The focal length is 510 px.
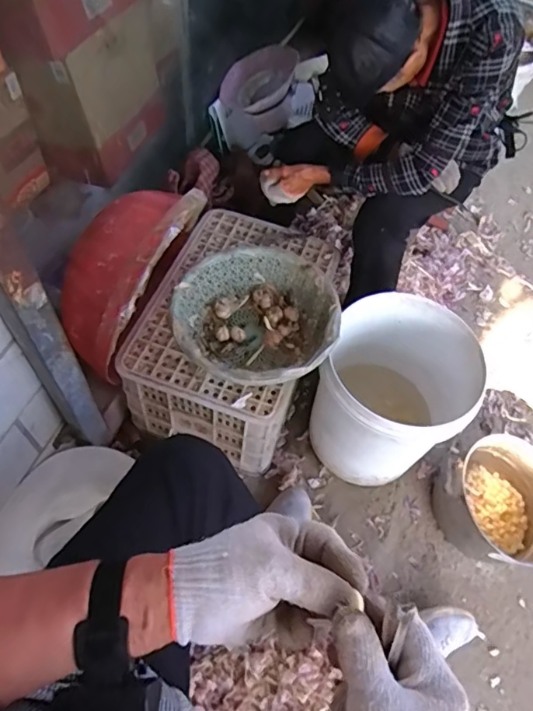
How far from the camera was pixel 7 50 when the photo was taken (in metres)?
1.16

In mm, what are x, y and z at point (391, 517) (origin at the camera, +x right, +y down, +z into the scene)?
(321, 414, 1292)

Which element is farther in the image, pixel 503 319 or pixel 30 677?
pixel 503 319

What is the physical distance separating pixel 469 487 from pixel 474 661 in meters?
0.41

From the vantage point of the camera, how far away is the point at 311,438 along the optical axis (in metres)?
1.35

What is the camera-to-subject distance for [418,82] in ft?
3.84

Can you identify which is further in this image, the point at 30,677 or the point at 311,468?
the point at 311,468

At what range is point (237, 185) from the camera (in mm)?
1689

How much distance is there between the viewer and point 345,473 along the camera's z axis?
1.29 metres

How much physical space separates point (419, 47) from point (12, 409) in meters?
1.09

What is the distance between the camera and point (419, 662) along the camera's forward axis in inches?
13.33

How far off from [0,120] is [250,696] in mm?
1448

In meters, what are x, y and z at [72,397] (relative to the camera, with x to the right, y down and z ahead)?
(-0.381, 0.083, 0.994)

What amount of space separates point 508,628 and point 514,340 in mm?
960

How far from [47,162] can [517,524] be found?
1583mm

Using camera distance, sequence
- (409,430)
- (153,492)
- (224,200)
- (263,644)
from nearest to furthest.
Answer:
(153,492) → (409,430) → (263,644) → (224,200)

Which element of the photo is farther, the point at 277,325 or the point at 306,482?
the point at 306,482

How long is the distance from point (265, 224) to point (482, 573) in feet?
3.57

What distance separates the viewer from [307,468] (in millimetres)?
1345

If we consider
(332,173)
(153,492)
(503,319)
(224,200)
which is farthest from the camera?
(503,319)

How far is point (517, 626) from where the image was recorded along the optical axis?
1.25 m

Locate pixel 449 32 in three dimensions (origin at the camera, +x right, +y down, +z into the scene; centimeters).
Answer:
(38.6, -68.1, 106.6)

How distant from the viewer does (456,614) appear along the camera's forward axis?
3.690 ft
